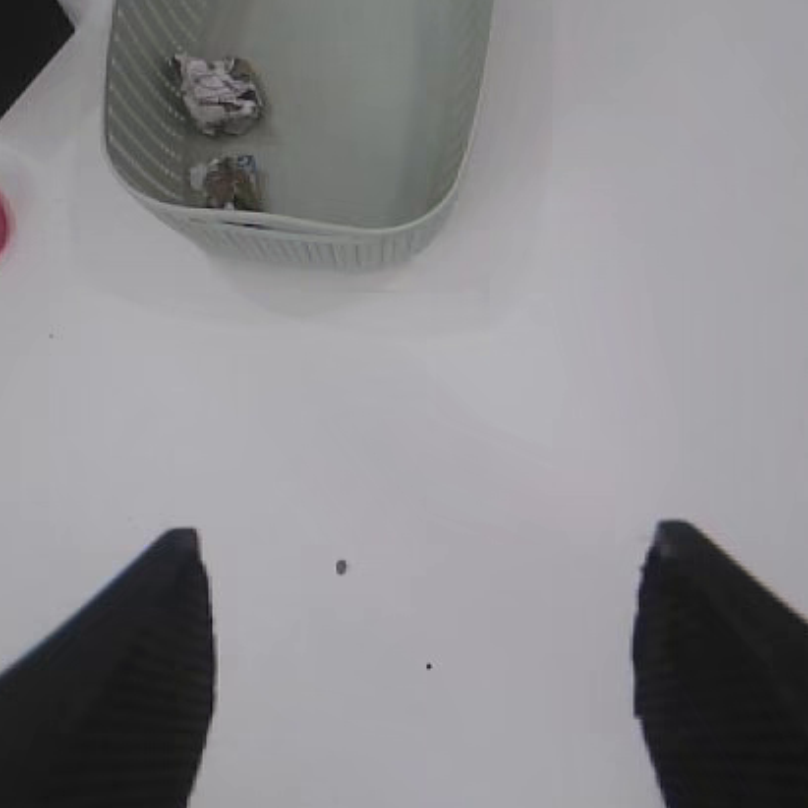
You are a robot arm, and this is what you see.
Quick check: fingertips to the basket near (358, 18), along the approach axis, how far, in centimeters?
42.9 centimeters
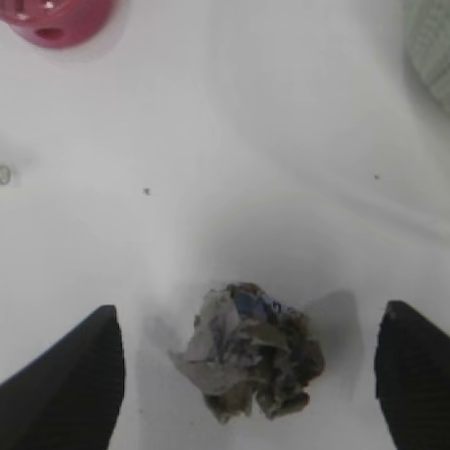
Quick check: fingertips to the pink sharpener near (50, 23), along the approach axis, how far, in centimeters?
4.2 centimeters
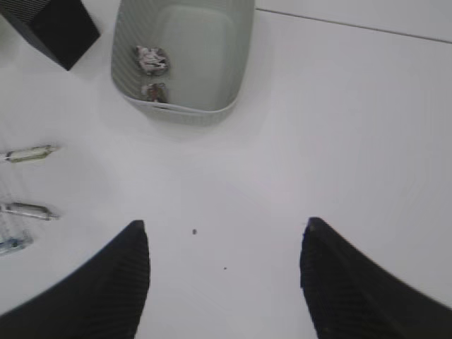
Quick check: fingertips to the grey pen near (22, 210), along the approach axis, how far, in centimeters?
27.2 centimeters
